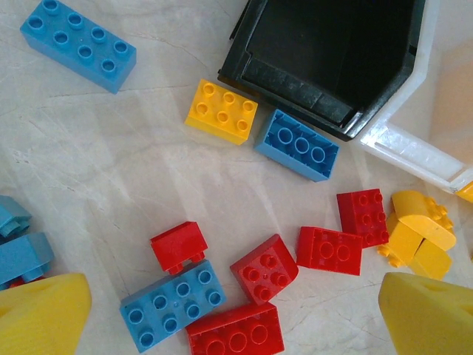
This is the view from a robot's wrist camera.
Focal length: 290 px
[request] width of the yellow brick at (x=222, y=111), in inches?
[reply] The yellow brick at (x=222, y=111): about 1.9 inches.
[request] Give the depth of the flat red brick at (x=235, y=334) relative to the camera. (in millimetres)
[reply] About 194 millimetres from the camera.
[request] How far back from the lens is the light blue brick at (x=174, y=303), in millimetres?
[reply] The light blue brick at (x=174, y=303) sits about 188 millimetres away.
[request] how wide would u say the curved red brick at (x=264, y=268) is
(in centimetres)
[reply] About 4.6 centimetres across.
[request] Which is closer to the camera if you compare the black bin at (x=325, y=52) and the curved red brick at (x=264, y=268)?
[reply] the curved red brick
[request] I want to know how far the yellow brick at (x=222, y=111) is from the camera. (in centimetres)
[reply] Approximately 21.3 centimetres.
